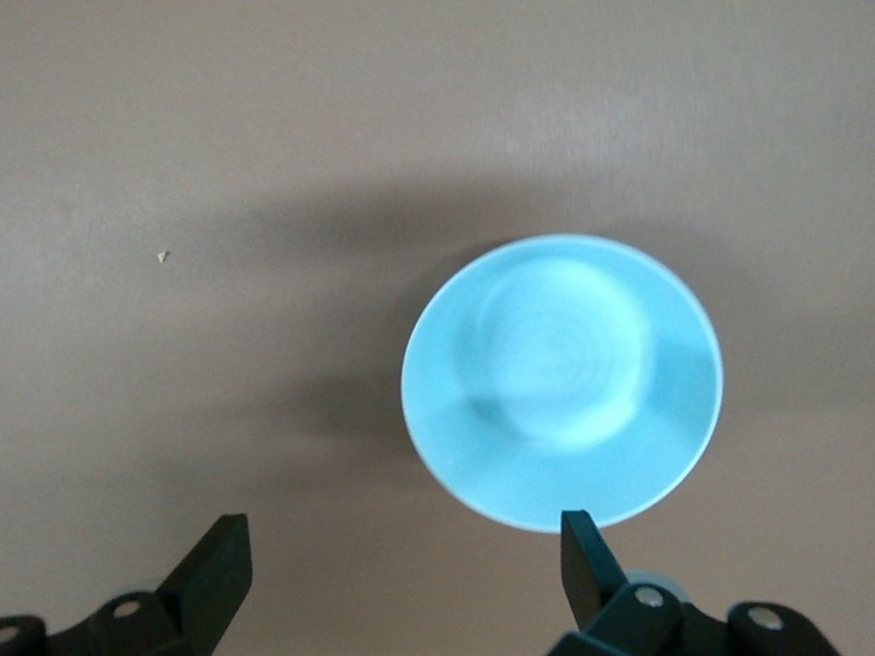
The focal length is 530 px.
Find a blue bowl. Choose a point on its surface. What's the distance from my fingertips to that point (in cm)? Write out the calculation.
Where the fingertips would meet: pixel (406, 522), depth ≈ 16.4 cm
Blue bowl: pixel (563, 369), depth ≈ 24.9 cm
Ahead = object depth - fingertip depth = 24.9 - 16.4 = 8.5 cm
Right of the fingertips ≈ 6.9 cm
Down from the fingertips ≈ -4.1 cm
Straight-line distance = √(ahead² + right² + down²) = √(8.5² + 6.9² + (-4.1)²) = 11.7 cm
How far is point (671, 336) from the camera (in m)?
0.22
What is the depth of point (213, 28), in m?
0.23
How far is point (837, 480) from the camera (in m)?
0.24
